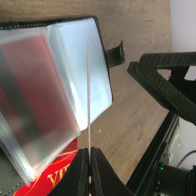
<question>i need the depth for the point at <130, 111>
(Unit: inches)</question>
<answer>10.6 inches.</answer>
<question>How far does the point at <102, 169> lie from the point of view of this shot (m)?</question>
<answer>0.066 metres.</answer>
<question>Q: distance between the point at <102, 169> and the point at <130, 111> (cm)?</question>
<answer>20.9 centimetres.</answer>
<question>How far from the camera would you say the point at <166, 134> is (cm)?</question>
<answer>47.0 centimetres.</answer>
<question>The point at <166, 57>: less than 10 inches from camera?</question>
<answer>Yes.</answer>
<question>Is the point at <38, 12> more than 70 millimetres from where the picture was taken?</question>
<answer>Yes.</answer>
